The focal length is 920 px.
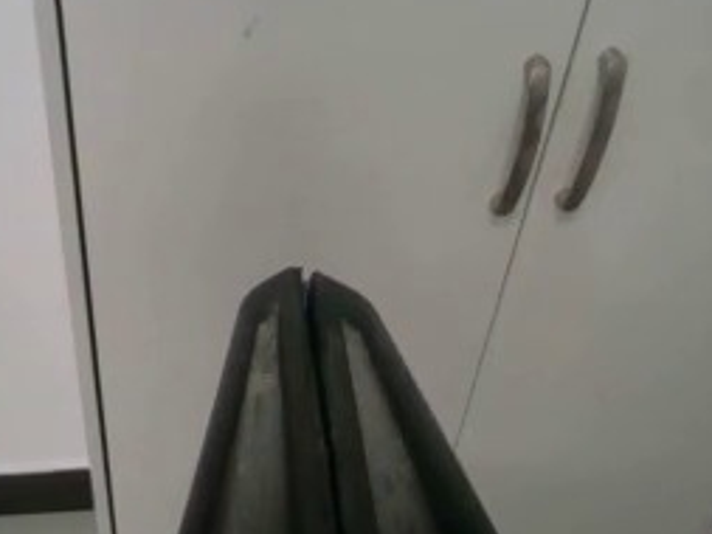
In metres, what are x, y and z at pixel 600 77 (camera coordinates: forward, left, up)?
(0.444, -0.108, 0.085)

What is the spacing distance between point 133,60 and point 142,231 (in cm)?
8.8

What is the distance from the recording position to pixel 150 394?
0.50 meters

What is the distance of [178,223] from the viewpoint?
434 mm

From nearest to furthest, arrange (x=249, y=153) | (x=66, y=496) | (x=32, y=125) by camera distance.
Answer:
(x=249, y=153) → (x=32, y=125) → (x=66, y=496)

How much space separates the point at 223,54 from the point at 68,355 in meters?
0.51

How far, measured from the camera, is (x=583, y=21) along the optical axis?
1.396 feet

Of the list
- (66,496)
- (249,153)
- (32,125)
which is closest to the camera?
(249,153)

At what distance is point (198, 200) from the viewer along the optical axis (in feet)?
1.41

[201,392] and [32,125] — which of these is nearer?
[201,392]

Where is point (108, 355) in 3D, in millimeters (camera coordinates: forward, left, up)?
(474, 132, -47)

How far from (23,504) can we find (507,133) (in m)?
0.70

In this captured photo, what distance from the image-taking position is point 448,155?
1.485ft

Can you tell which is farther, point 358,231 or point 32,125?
point 32,125

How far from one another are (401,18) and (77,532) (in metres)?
0.72

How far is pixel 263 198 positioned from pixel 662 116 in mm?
195

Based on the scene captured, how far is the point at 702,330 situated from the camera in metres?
0.58

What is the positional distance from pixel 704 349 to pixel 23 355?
0.56 metres

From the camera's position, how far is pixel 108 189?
0.41 metres

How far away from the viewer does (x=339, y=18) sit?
0.39 metres

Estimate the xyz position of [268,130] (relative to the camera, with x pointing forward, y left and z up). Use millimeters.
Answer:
(417, 41, 60)

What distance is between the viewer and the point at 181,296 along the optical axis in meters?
0.46
